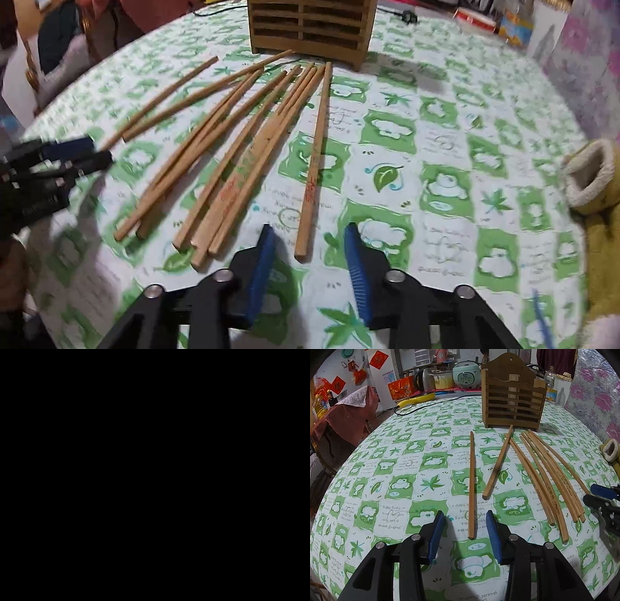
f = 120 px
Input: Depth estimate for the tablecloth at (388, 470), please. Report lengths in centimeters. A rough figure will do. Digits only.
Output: 18
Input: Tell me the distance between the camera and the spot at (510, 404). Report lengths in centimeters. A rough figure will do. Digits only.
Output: 23
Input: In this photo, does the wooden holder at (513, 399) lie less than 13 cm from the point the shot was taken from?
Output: No.
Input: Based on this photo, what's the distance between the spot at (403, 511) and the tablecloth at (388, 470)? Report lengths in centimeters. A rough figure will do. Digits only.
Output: 9
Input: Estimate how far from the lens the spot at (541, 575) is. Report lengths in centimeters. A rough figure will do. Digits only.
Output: 4
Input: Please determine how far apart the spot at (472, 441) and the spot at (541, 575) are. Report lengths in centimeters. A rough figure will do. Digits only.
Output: 21
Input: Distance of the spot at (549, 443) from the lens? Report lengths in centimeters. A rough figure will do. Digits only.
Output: 22
